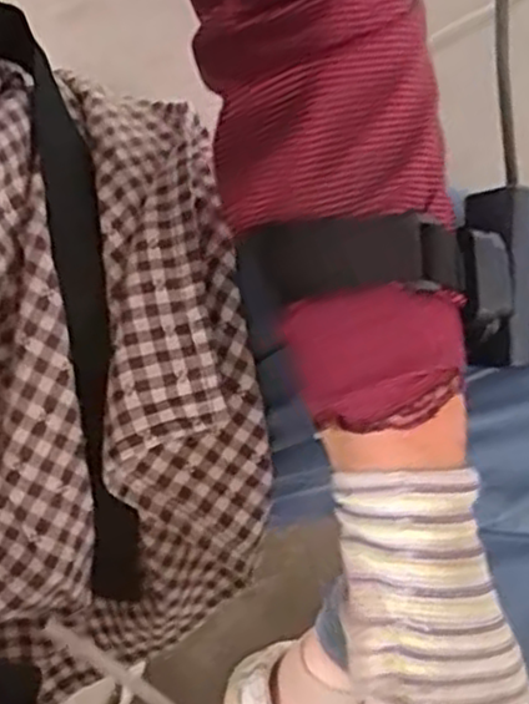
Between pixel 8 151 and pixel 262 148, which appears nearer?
pixel 262 148

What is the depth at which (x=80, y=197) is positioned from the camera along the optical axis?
0.375 meters

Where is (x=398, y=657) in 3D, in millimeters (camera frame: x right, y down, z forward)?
(43, 97, 271)

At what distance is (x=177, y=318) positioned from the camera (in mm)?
349

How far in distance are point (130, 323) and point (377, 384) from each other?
0.107 m

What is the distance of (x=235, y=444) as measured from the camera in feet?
1.186

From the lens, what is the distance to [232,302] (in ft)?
1.181

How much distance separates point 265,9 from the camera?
0.305 meters

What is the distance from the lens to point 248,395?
358 millimetres

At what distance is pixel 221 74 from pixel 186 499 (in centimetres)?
17.3

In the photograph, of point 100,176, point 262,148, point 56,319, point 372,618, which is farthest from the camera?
point 100,176

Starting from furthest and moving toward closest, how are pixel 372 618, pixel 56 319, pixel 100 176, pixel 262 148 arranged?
1. pixel 100 176
2. pixel 56 319
3. pixel 262 148
4. pixel 372 618

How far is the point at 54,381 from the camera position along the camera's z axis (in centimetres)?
34.3

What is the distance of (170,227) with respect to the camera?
36.2cm

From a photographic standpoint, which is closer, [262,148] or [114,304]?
[262,148]

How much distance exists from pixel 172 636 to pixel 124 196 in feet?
0.706

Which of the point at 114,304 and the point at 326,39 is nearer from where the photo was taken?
the point at 326,39

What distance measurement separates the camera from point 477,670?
0.275 meters

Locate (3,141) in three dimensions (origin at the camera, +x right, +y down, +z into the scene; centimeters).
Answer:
(-10.4, -8.4, 35.1)

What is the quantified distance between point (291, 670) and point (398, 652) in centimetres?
38.6

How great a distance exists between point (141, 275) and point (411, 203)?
117 mm

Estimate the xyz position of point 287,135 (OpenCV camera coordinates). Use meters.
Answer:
(0.008, -0.076, 0.301)

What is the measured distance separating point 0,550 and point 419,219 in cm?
20.8
